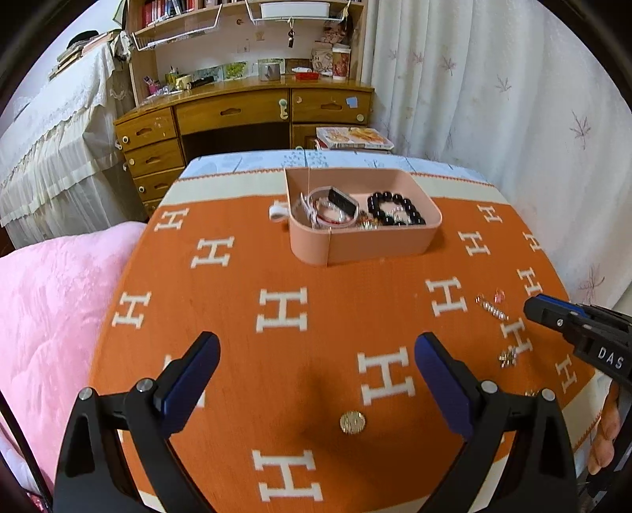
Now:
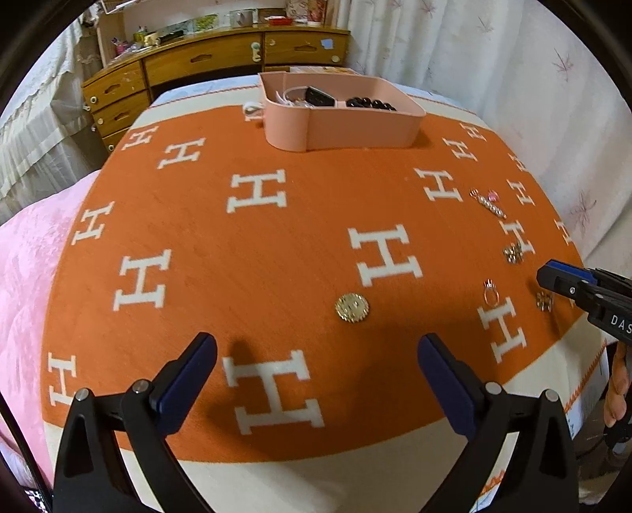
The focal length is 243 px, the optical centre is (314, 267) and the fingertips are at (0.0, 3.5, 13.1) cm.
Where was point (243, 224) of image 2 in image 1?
[269, 346]
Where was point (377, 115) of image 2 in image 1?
[393, 233]
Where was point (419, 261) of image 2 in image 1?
[414, 381]
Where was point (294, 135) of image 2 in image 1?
[316, 251]
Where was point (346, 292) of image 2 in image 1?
[349, 410]
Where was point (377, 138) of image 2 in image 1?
[393, 250]
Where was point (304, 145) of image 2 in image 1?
[326, 260]
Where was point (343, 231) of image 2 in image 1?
[353, 355]
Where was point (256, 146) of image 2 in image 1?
[281, 256]
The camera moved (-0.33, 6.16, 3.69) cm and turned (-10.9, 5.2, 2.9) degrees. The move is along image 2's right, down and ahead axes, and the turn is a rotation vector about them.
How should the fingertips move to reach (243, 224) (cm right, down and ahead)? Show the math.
Same point in image 1: (269, 346)
Lens distortion: too large to triangulate
Estimated depth ≈ 16.8 cm
Right of the camera ≈ -5.1 cm
Down from the camera ≈ -3.1 cm
Offset = (right, down, depth) − fingertips = (-5.1, -3.1, 16.8) − (0.0, 3.5, 13.1) = (-5.1, -6.6, 3.7) cm
Between the fingers? no
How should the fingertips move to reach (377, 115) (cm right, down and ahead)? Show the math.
Same point in image 1: (393, 233)
Lens distortion: too large to triangulate
Estimated depth ≈ 19.4 cm
Right of the camera ≈ 6.0 cm
Down from the camera ≈ -14.5 cm
Offset = (right, down, depth) − fingertips = (6.0, -14.5, 19.4) − (0.0, 3.5, 13.1) = (6.0, -18.0, 6.3) cm
Between the fingers? no
